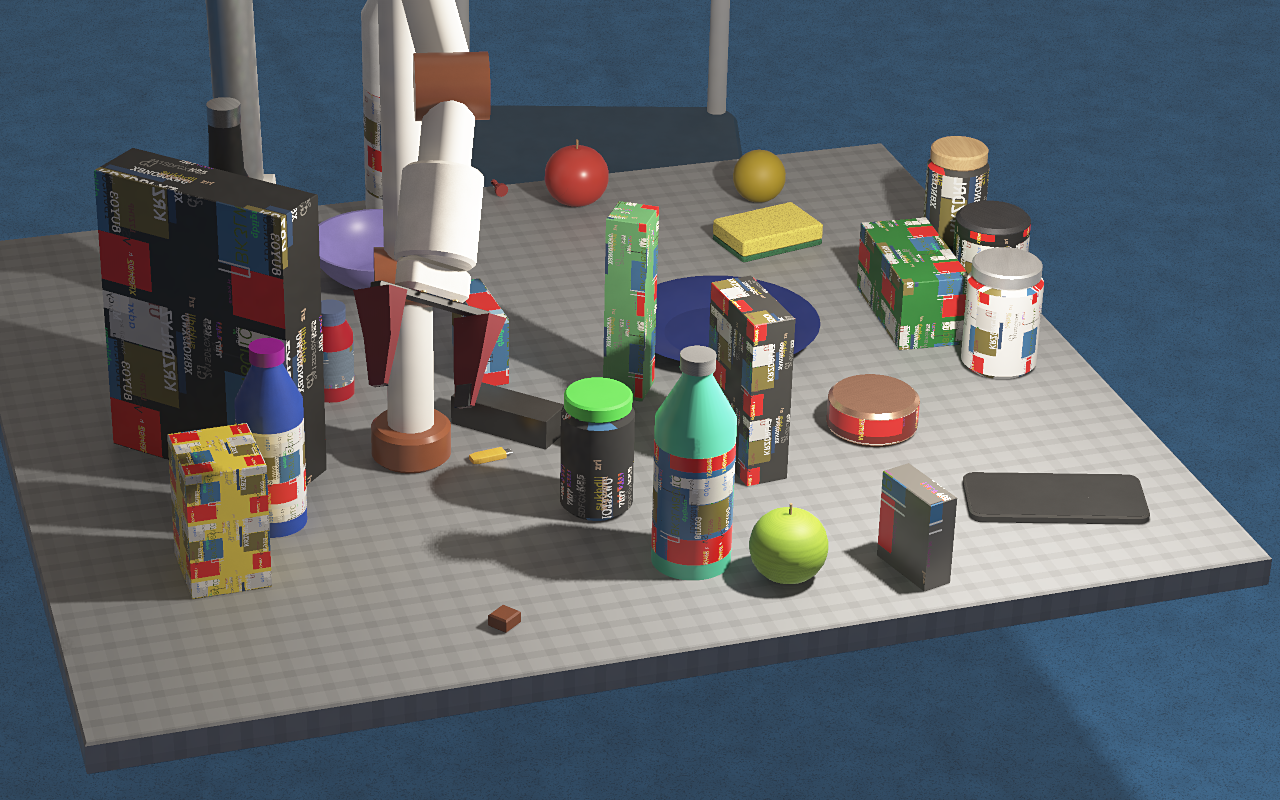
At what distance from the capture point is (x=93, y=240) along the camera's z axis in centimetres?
308.4

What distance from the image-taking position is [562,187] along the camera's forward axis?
3.15 m

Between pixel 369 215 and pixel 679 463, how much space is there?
70.3cm

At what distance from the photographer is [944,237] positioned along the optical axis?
9.846 feet

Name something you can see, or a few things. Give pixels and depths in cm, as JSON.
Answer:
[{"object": "jar", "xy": [1002, 313], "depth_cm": 282.1}, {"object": "bottle", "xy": [694, 473], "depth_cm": 248.1}]

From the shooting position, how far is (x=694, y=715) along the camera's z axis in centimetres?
385.2

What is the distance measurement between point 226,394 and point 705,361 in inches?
17.75

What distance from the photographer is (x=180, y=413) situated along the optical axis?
104.62 inches

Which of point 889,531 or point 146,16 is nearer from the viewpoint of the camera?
point 889,531

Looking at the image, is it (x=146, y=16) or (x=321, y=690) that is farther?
(x=146, y=16)

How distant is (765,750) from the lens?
3787mm

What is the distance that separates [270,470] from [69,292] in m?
0.53

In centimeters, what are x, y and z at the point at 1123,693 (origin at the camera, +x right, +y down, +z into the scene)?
(63.6, 38.6, 391.8)

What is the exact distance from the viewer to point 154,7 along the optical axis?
5.99 m

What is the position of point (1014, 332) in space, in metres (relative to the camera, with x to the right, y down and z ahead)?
(0.356, -0.064, 2.831)

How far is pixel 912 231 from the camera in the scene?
297.7 cm

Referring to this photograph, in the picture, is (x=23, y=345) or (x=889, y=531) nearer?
(x=889, y=531)

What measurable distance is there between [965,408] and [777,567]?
0.39 metres
